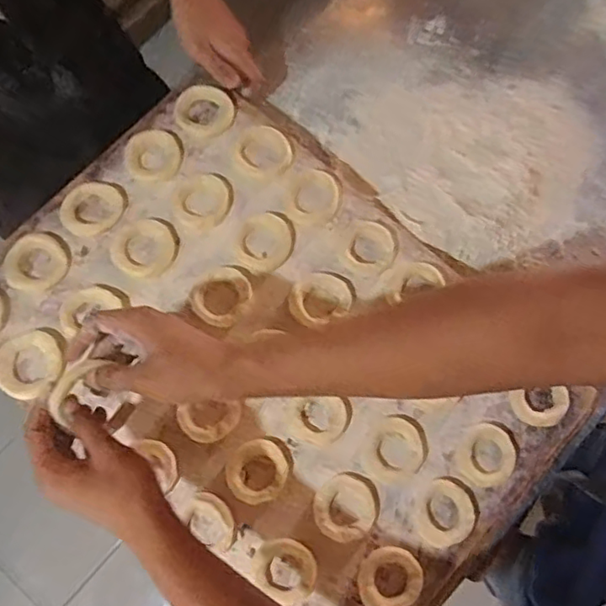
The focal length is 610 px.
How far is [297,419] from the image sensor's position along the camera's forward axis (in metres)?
0.638

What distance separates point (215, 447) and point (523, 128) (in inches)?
21.04

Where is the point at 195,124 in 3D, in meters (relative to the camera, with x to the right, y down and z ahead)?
(-0.125, -0.208, 0.758)

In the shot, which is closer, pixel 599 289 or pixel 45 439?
pixel 599 289

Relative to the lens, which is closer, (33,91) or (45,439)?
(45,439)

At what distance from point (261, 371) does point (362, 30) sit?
0.551 m

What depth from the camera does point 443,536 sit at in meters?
0.593

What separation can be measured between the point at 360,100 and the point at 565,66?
27.0 cm

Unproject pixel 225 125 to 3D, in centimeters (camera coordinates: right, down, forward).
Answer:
(-9.1, -20.8, 75.8)

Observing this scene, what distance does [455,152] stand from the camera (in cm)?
76.0

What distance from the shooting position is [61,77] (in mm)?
830

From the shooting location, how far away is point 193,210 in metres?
0.718

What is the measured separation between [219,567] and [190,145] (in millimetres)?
482

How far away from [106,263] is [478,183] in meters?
0.437

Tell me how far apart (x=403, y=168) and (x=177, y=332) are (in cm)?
38.4

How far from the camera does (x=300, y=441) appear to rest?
2.070 feet

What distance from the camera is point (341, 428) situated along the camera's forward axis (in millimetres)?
632

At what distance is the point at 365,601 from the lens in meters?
0.573

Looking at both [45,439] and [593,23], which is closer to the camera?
[45,439]

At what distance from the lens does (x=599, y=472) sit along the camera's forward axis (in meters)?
0.548

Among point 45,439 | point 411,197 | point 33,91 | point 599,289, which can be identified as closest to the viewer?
point 599,289

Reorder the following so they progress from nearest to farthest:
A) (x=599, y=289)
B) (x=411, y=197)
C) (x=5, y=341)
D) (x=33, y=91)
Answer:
(x=599, y=289) → (x=5, y=341) → (x=411, y=197) → (x=33, y=91)

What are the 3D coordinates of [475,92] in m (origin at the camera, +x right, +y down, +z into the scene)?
(0.225, -0.271, 0.812)
